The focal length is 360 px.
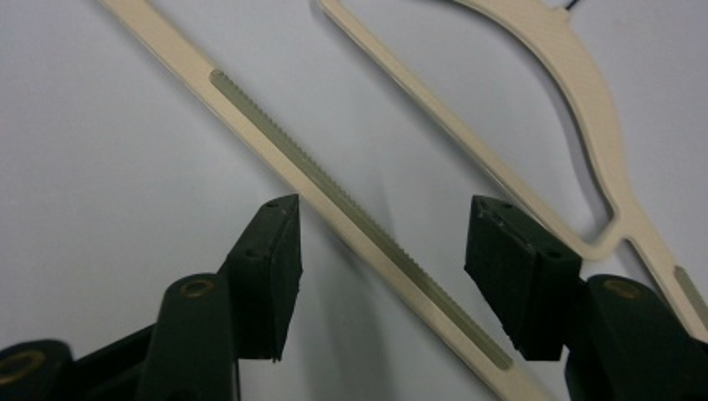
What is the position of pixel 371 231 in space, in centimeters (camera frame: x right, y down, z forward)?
(0.7, 1.2, 13.7)

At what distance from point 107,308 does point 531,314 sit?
0.133 meters

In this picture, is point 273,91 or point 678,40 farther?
point 678,40

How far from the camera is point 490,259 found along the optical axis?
0.090m

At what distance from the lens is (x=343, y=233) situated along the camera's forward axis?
136 mm

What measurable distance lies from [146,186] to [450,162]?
0.115 metres

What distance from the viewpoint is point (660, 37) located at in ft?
0.535

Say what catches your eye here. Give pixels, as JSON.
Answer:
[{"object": "hanger", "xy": [334, 189]}]

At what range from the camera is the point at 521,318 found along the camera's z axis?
76 millimetres

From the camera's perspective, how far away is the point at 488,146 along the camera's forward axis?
0.484ft

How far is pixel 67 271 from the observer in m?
0.125

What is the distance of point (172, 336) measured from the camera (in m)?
0.055

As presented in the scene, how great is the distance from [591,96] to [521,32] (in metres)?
0.041

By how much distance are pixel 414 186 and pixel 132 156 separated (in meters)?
0.106

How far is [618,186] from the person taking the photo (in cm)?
15.1

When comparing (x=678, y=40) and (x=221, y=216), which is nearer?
(x=221, y=216)

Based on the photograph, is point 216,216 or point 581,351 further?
point 216,216

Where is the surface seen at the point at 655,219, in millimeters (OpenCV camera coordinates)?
(127, 8, 151)
